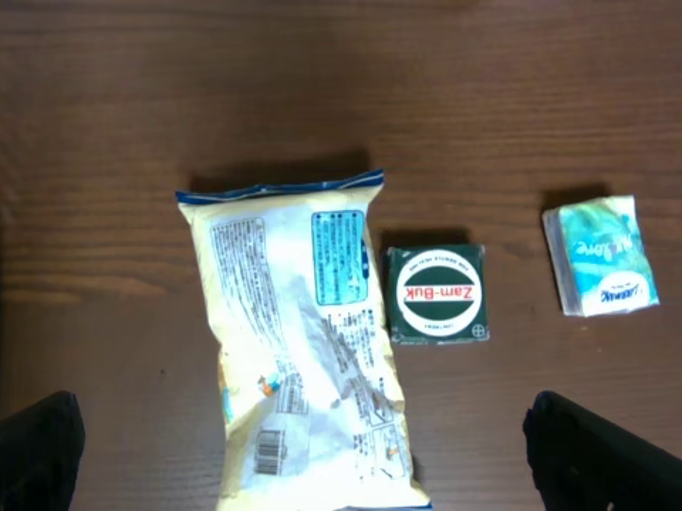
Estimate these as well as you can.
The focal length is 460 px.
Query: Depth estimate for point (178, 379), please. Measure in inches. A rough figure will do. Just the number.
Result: 12
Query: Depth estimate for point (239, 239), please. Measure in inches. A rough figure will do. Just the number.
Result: 11
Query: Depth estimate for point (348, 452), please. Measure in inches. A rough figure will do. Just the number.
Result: 11
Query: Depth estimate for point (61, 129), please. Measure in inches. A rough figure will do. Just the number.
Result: 13
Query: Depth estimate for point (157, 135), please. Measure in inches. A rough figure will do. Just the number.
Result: 13
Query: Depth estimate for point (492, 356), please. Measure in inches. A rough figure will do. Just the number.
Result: 13
